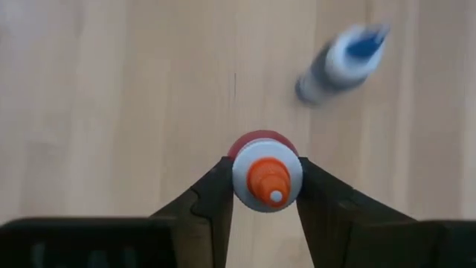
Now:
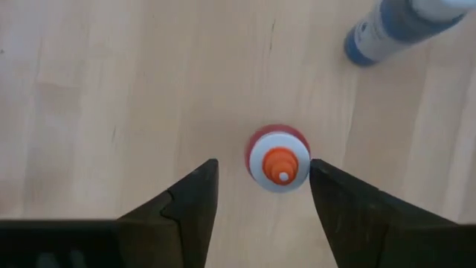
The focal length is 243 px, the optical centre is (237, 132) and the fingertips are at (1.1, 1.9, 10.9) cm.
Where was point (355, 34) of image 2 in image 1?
[300, 82]
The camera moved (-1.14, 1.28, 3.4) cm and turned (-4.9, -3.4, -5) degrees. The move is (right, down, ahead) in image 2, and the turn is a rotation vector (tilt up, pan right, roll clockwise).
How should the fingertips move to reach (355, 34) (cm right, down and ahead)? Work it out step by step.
Match in image 1: (300, 82)
Lens distortion: small
With the camera's turn undone = (300, 82) rotated by (4.9, 3.4, 5) degrees = (322, 65)
Disparity in x = 322 - 355 = -33 px
Pixels from centre = 322 - 237 = 85 px
Depth = (focal length · move right - pixels from centre · move ahead) / disparity = (243 · (-1.14) - 85 · 3.4) / (-33) = (-277.02 - 289) / (-33) = -566.02 / (-33) = 17.2 cm
Right of the camera = (x - centre x) · depth / focal length = (355 - 237) · 17.2 / 243 = 8.4 cm
Down from the camera = (y - centre y) · depth / focal length = (34 - 132) · 17.2 / 243 = -6.9 cm
Offset = (right, down, depth) - fingertips = (8.4, -6.9, 17.2) - (1.1, 1.9, 10.9) = (7.3, -8.8, 6.3) cm
Between the fingers? no
